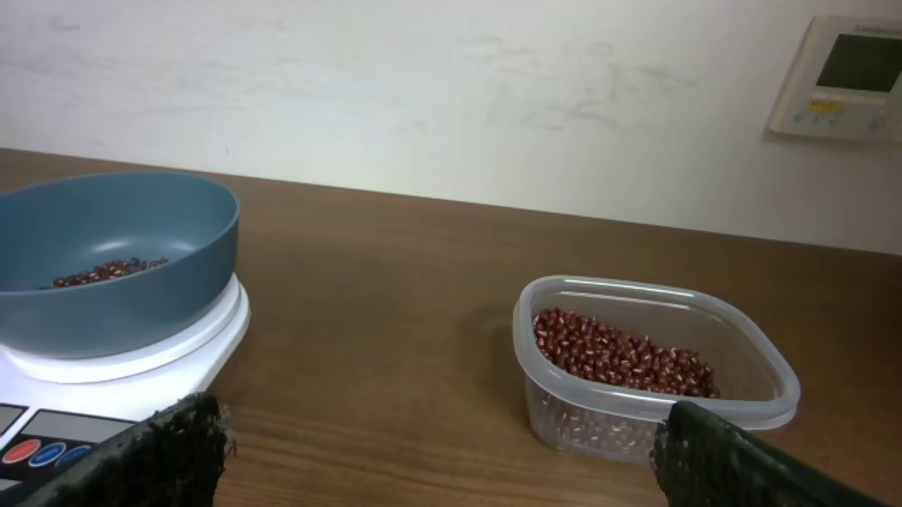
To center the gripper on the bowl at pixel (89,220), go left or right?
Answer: Left
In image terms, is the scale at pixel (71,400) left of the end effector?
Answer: Yes
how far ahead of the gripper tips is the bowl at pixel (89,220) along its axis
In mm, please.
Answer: 256 mm
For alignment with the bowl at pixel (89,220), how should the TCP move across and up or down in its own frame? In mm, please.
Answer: Left 279 mm, down 52 mm
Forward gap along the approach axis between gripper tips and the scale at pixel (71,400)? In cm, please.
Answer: 13.3 cm
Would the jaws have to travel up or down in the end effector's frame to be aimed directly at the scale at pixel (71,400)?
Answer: Down
